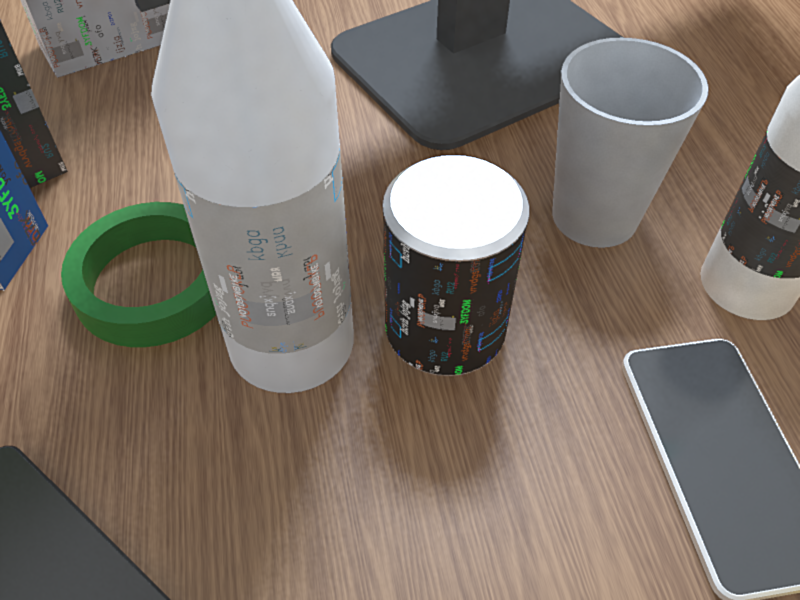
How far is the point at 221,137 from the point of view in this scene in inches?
11.76

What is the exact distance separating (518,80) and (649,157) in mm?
201

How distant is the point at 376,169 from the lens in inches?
22.19

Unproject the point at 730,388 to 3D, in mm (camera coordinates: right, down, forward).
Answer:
(188, 50, 438)

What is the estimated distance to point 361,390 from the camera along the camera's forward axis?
0.45 meters

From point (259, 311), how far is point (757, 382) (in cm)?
29.0

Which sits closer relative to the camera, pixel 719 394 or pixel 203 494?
pixel 203 494

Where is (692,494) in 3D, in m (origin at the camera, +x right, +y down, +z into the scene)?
(0.151, 0.101, 0.398)

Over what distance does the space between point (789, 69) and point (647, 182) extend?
0.28 meters

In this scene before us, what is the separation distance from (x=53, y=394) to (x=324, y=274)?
186 millimetres

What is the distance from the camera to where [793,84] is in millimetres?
392

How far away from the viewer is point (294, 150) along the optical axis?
0.31 m

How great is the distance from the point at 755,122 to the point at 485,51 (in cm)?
22.0

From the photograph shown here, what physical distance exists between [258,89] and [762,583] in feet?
1.06

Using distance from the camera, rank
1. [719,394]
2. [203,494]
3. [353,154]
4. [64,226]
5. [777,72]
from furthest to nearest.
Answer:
1. [777,72]
2. [353,154]
3. [64,226]
4. [719,394]
5. [203,494]

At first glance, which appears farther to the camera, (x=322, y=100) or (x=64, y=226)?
(x=64, y=226)

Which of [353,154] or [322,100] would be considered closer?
[322,100]

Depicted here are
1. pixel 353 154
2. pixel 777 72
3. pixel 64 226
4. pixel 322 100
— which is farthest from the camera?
pixel 777 72

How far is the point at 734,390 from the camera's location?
0.44 m

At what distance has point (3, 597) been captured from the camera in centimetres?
36.5

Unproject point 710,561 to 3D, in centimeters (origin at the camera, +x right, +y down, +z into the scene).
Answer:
(15.2, 12.8, 37.7)

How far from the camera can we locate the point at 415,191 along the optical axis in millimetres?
391

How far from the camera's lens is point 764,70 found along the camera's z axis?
2.103 feet
